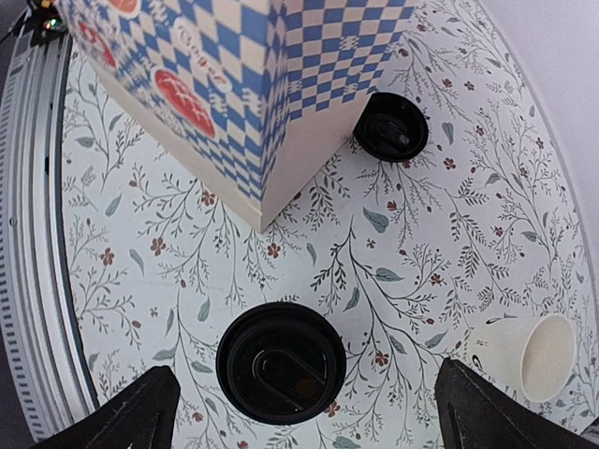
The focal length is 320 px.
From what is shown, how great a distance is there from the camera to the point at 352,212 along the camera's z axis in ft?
1.11

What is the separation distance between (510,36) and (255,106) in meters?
0.58

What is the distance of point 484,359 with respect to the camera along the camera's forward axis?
0.917 feet

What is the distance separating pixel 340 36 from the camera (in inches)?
5.64

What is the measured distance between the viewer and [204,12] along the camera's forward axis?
0.280 ft

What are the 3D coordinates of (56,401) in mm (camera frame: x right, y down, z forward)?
(-293, 215, 261)

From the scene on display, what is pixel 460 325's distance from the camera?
32.5 cm

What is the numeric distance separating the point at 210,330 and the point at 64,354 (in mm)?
188

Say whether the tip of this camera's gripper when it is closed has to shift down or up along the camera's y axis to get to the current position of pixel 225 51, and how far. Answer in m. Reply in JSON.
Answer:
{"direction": "up", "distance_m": 0.111}

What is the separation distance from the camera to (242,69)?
99 millimetres

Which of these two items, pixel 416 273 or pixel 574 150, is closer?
pixel 416 273

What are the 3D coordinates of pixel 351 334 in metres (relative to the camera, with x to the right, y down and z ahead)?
(0.052, 0.116, 0.314)

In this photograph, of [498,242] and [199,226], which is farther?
[498,242]

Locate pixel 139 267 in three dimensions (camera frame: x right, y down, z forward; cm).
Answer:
(-17.0, 4.7, 30.6)

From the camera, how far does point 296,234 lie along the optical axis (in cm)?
32.8

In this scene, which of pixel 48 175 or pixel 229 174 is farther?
pixel 48 175

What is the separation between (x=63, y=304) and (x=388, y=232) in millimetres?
380

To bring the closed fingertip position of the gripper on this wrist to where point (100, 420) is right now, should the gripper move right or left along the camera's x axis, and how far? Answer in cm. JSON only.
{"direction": "left", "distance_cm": 5.0}

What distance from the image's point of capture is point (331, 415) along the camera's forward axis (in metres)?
0.29

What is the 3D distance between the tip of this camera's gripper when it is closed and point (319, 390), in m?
0.11

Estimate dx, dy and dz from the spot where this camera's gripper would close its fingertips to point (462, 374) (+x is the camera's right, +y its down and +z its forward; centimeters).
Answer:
(4.6, -0.8, -1.6)

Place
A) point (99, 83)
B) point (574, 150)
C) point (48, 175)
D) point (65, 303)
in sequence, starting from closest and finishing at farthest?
point (65, 303), point (48, 175), point (99, 83), point (574, 150)

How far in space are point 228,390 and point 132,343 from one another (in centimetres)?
16.7

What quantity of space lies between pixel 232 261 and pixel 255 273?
2.7 cm

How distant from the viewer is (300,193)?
1.103 ft

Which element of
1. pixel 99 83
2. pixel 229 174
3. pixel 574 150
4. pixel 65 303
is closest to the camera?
pixel 229 174

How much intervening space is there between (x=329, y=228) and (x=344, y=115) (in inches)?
4.75
